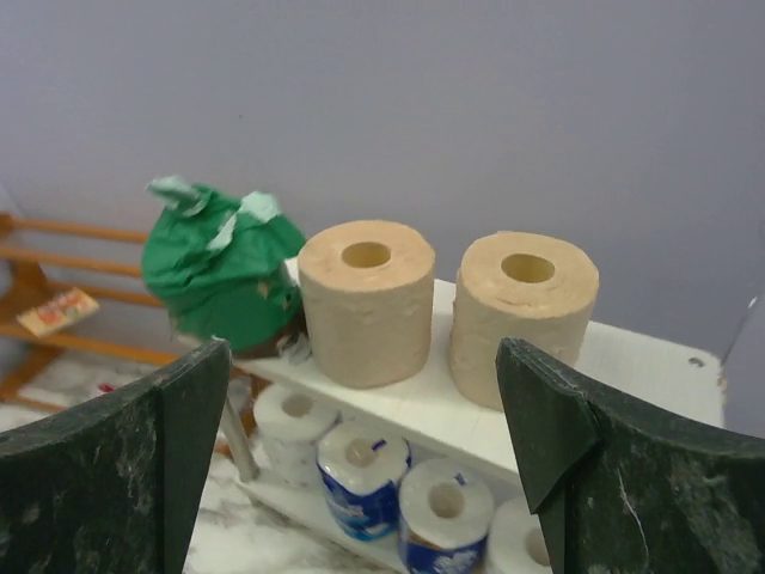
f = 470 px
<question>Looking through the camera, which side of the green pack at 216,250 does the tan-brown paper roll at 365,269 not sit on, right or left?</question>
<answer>left</answer>
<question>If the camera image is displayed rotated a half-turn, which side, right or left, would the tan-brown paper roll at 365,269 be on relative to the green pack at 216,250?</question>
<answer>left</answer>
